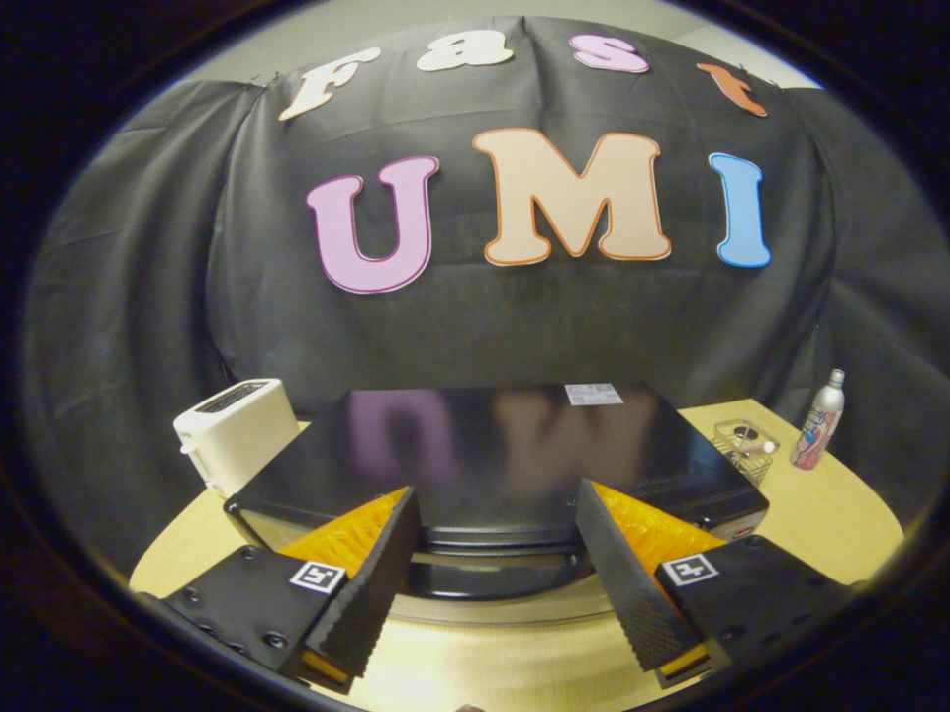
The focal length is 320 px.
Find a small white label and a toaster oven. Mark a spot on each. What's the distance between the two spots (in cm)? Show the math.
Small white label: at (594, 394), depth ≈ 28.3 cm
Toaster oven: at (496, 446), depth ≈ 21.1 cm
Offset in the image plane ≈ 9.3 cm
Depth offset = 28.3 - 21.1 = 7.2 cm
Distance = √(offset in the image plane² + depth offset²) = √(9.3² + 7.2²) = 11.8 cm
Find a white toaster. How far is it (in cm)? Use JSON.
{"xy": [237, 432], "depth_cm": 33.4}
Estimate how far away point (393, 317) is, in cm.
58.9
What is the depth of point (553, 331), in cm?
59.0
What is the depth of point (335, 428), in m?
0.240
